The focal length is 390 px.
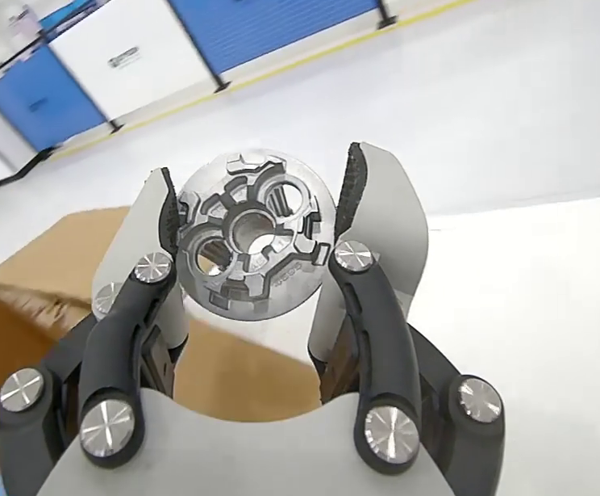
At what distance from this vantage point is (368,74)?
208.7cm

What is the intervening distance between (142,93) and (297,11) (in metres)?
1.699

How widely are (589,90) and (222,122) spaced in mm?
2054

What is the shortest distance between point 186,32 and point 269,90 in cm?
94.0

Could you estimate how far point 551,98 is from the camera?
4.405 feet

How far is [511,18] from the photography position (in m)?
1.788

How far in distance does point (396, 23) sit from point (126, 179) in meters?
2.153

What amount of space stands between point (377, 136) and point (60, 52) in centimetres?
322.4

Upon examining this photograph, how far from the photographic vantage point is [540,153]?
1.220m

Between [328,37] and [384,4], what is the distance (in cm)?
49.9

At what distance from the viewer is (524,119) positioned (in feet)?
4.389

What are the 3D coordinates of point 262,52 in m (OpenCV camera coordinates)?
(-0.330, -1.508, 2.829)

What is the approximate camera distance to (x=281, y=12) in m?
2.557

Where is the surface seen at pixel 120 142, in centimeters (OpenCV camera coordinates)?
(-167.4, -91.7, 329.0)

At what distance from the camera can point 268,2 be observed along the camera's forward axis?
2507 millimetres

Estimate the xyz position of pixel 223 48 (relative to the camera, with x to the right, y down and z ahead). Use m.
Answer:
(-0.650, -1.569, 2.852)

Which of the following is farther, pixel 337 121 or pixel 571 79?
pixel 337 121

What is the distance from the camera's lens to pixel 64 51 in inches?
122.07

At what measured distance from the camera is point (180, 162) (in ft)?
7.854
